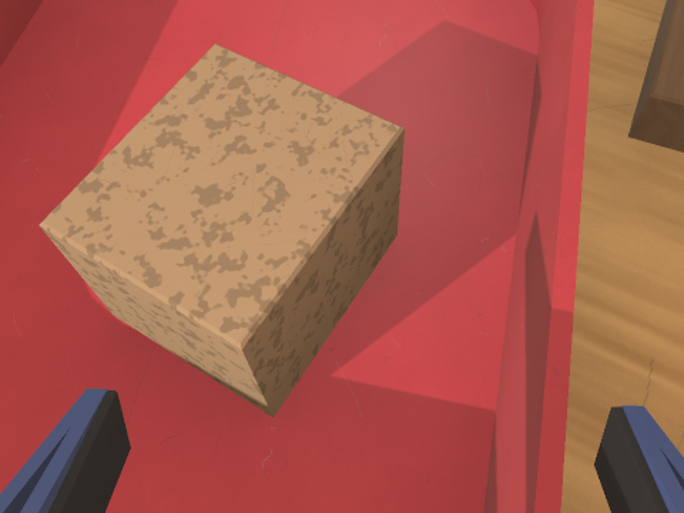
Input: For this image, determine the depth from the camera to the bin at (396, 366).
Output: 172mm
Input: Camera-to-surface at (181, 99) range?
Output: 155mm
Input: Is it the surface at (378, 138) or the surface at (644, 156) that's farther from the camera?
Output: The surface at (644, 156)
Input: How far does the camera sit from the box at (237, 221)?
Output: 137mm
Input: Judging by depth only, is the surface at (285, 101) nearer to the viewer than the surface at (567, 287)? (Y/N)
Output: N
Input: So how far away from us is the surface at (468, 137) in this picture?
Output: 208mm
